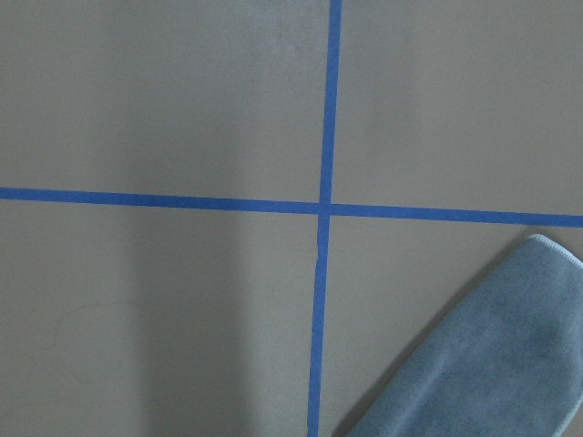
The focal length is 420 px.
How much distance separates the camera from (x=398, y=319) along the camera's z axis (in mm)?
367

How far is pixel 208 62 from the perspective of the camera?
35.8cm

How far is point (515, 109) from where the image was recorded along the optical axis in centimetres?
35.9

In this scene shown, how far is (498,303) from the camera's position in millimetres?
360

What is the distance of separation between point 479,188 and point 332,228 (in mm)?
130

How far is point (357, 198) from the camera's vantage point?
0.362 meters

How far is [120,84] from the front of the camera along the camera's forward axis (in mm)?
359

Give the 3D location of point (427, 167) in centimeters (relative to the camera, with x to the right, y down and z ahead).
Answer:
(11.6, -4.2, 36.1)

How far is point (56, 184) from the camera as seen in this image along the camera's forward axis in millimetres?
362

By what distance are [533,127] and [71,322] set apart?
1.418 ft

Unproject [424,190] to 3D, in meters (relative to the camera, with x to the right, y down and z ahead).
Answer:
(0.113, -0.023, 0.361)

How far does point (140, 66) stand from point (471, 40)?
28.2 cm

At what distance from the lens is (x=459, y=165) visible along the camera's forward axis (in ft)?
1.183

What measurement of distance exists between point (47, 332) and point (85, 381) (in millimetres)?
53

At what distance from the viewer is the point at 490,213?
36.2 centimetres

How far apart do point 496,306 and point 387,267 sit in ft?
0.323

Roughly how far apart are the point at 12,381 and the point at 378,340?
324 mm

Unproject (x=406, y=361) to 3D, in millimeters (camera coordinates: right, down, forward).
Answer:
(98, 124, 361)
